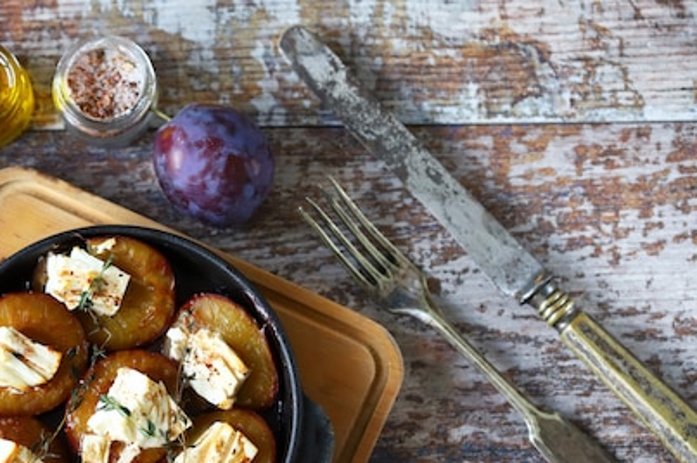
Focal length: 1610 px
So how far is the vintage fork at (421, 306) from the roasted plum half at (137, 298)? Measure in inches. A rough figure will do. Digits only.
5

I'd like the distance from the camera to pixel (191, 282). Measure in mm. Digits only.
601

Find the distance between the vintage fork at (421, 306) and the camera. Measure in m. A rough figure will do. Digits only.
0.64

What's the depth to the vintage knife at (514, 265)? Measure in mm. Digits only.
634

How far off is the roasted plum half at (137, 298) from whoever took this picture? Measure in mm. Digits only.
582

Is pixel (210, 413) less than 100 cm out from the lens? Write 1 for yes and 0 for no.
1

